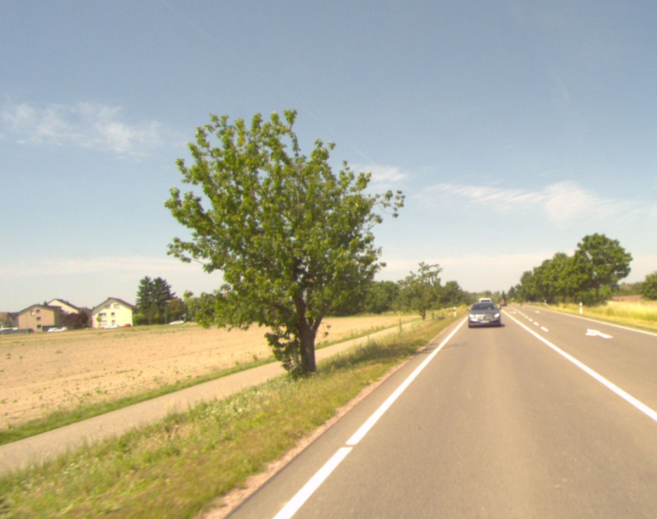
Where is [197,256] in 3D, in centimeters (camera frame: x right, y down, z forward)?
(-334, -2, 1581)

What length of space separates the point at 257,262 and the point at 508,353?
295 inches

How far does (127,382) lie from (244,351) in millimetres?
12848

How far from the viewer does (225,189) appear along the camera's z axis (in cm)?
1510

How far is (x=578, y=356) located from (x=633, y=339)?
5.24 metres

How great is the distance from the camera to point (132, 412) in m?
16.9

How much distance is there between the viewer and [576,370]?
9.88 metres

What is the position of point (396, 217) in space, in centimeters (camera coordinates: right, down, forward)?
(218, -129, 1561)

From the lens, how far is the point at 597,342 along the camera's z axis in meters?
15.3

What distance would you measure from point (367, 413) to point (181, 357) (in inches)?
1230

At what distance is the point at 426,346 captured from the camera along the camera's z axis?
696 inches

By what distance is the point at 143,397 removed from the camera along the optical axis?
18.7 m

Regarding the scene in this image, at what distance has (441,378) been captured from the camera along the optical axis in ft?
34.0

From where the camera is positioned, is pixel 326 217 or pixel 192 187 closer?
pixel 192 187

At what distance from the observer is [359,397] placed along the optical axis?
900 cm

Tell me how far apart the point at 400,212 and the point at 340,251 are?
8.26 ft

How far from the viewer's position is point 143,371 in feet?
95.3

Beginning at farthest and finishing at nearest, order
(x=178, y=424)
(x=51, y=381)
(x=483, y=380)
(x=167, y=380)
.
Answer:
(x=51, y=381), (x=167, y=380), (x=178, y=424), (x=483, y=380)

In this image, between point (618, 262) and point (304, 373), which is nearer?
point (304, 373)

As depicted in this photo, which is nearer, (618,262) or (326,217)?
(326,217)

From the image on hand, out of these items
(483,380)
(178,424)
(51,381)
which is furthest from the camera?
(51,381)

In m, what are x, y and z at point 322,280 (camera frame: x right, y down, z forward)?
(-0.01, 0.57, 14.08)

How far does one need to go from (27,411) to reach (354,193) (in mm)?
12964
